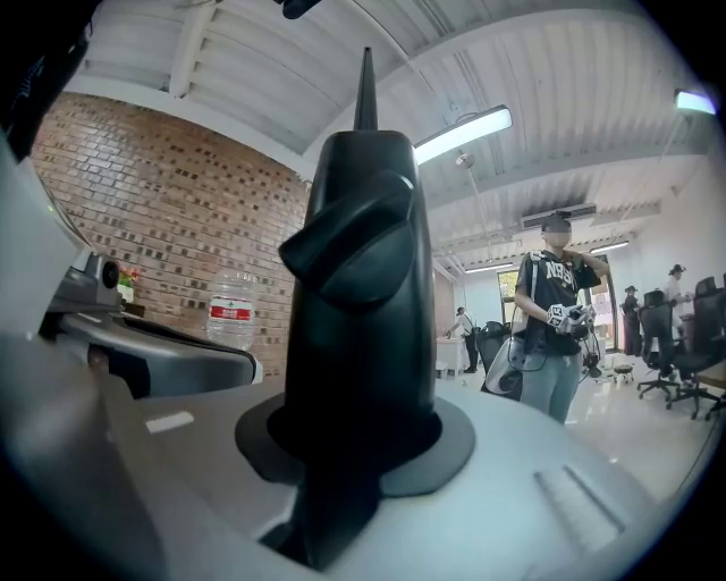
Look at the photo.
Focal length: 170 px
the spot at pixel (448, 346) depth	258.6 centimetres
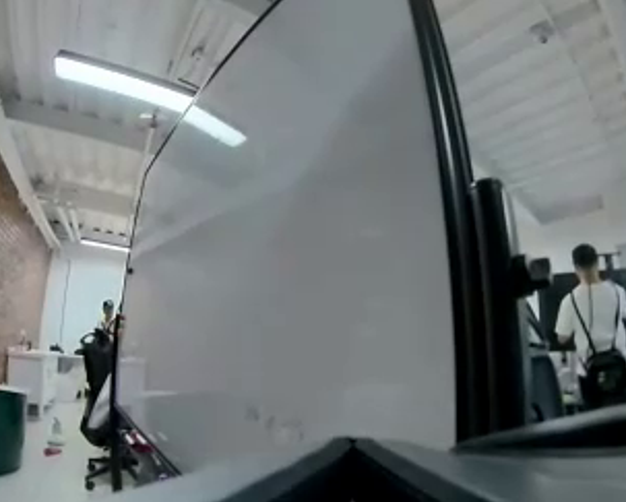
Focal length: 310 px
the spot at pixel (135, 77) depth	140.2 centimetres
